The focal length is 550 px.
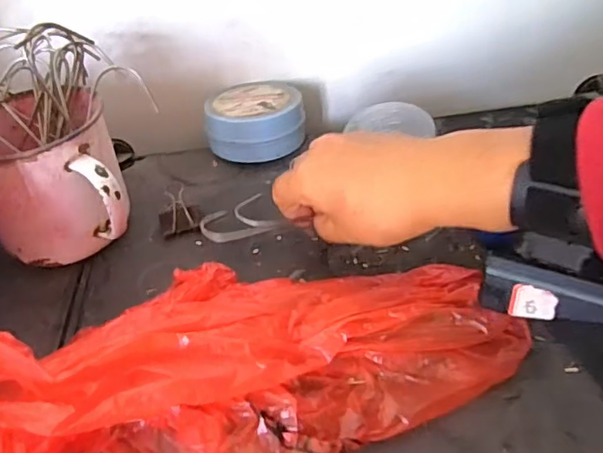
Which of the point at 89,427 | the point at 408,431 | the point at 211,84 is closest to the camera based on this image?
the point at 89,427

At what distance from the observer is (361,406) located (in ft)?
0.994

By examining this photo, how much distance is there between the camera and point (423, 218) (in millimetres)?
308

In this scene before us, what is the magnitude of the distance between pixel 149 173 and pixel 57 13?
0.173 m

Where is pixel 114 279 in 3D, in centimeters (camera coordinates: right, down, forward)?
(-13.5, 3.8, 38.3)

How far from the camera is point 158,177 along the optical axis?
1.592 feet

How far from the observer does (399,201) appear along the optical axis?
0.313 m

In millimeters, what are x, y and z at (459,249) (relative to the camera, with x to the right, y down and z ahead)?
(110, 15, 412)

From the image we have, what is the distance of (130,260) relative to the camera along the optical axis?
1.305ft

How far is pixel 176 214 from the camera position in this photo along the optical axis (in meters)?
0.426

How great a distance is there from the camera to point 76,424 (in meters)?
0.241

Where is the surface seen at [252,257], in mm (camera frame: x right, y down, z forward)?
(-38, 22, 411)

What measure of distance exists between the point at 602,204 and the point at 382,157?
11.3 centimetres

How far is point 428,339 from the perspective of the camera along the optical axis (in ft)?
1.076

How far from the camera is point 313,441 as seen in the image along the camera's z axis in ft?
0.914

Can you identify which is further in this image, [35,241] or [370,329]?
[35,241]

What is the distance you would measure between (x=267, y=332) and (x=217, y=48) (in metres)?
0.316

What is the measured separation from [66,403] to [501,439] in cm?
21.4

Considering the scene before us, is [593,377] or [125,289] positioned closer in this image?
[593,377]

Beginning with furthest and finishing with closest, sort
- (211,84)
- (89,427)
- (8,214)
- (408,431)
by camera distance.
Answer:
(211,84), (8,214), (408,431), (89,427)

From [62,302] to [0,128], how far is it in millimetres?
153

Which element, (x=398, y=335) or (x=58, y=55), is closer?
(x=398, y=335)

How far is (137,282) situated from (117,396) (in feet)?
0.462
